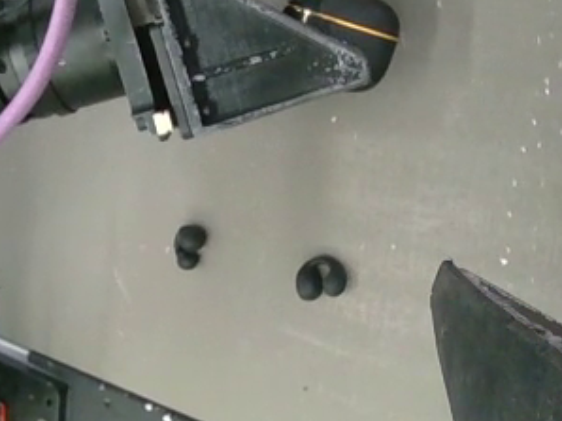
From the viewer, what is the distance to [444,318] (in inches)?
5.71

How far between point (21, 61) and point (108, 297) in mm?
230

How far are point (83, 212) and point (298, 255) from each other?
17.6 cm

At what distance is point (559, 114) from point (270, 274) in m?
0.176

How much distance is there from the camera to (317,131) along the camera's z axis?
0.396 meters

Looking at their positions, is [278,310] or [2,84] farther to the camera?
[278,310]

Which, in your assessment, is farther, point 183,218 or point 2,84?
point 183,218

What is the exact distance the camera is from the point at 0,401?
0.558 m

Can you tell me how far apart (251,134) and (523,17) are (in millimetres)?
158

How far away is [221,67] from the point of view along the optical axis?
31.1 cm

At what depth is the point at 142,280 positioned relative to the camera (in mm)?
477

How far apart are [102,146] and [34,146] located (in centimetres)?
7.4

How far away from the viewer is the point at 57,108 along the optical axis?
32.1 cm

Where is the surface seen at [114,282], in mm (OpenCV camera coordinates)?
(-113, 48, 493)

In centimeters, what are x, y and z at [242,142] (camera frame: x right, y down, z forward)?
(-2.3, -3.9, 42.5)

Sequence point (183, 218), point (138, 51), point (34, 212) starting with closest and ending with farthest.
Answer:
point (138, 51), point (183, 218), point (34, 212)

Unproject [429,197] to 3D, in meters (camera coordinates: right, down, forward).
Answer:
(0.071, -0.007, 0.364)

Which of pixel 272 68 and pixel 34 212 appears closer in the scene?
pixel 272 68

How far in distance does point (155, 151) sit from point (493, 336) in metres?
0.366

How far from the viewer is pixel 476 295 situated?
0.129 m

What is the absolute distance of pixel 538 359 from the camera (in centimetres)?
10.4

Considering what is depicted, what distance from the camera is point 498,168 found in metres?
0.345

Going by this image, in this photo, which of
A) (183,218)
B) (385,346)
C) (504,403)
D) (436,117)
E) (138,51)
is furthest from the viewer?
(183,218)
